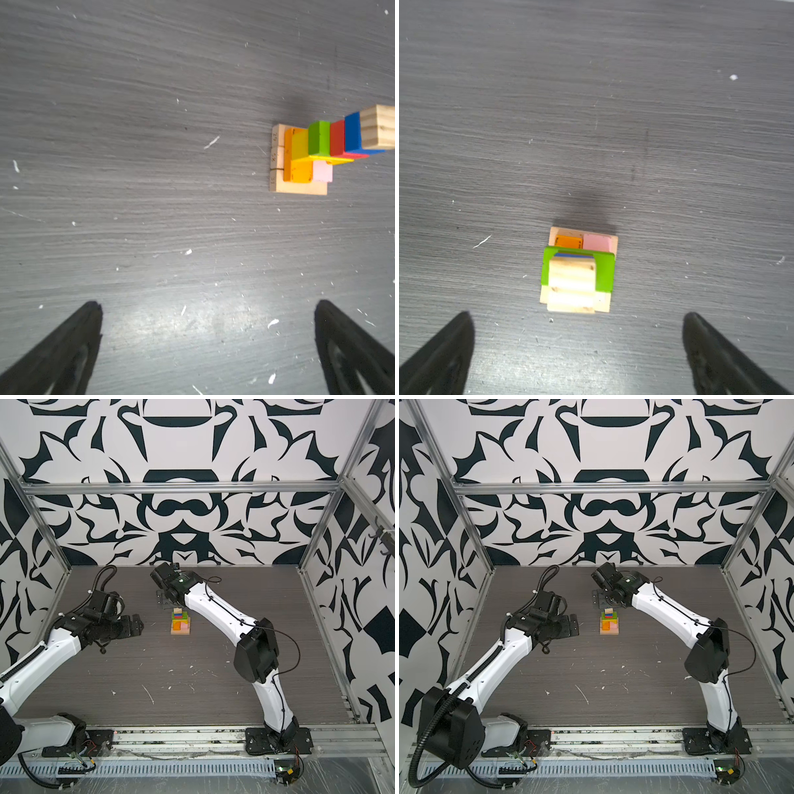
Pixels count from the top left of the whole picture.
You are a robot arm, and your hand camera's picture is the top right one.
- the plain cube at (x=572, y=287) depth from viewpoint: 14.5 cm
- the plain cube at (x=572, y=287) lateral offset from jaws: 0.2 cm to the left
